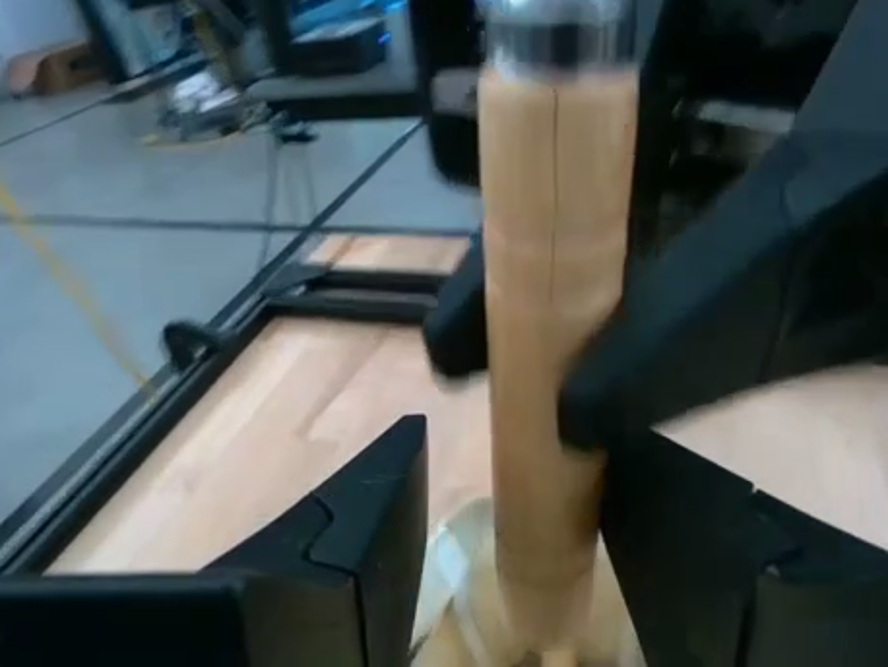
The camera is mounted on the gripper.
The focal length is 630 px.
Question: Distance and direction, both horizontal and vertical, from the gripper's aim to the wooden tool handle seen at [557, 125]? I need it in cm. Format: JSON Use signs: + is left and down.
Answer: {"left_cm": -0.1, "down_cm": -5.3}

